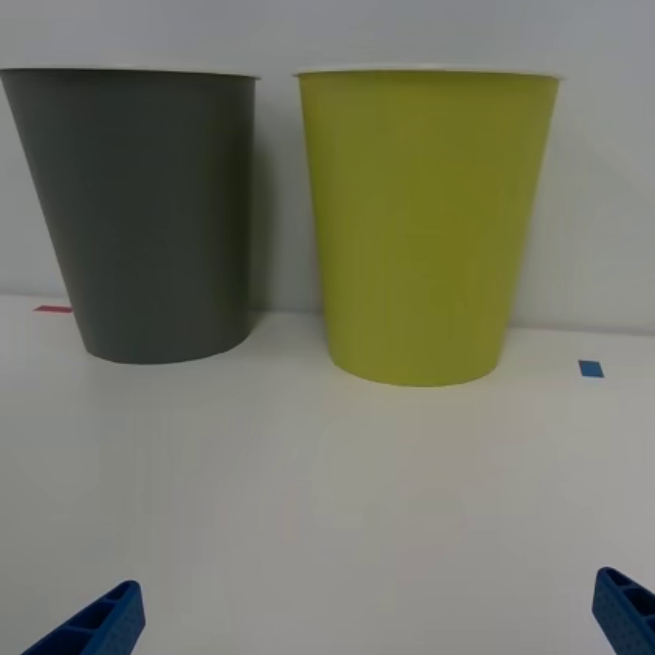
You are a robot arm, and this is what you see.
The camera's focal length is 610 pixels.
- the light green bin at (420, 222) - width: 16.5 cm
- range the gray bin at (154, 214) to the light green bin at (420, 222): 20.9 cm
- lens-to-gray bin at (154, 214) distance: 47.0 cm
